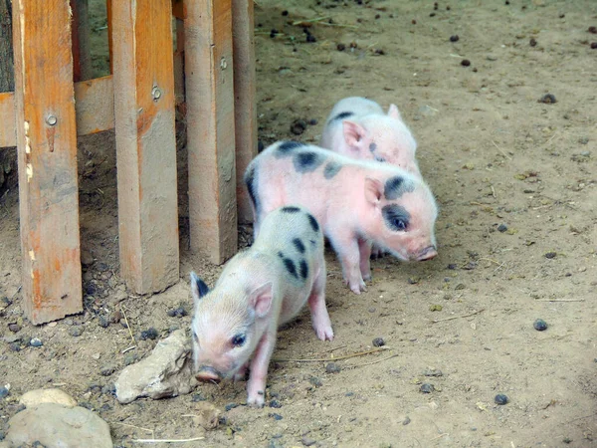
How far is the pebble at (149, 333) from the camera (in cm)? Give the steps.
Edge pixels: (140, 333), (158, 333)
True span ≈ 10.4 cm
Span in pixels = 158 - 140 = 18 px
Focal length ≈ 950 px
Depth = focal length * true span / span in pixels = 950 * 10.4 / 18 = 548.9 cm
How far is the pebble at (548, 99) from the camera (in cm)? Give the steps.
Edge pixels: (538, 99), (557, 100)
True span ≈ 16.4 cm
Span in pixels = sqrt((557 - 538)^2 + (100 - 99)^2) = 19 px
Depth = focal length * true span / span in pixels = 950 * 16.4 / 19 = 820.0 cm
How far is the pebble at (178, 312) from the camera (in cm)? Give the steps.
Edge pixels: (167, 314), (186, 310)
True span ≈ 11.4 cm
Span in pixels = sqrt((186 - 167)^2 + (314 - 310)^2) = 19 px
Depth = focal length * true span / span in pixels = 950 * 11.4 / 19 = 570.0 cm
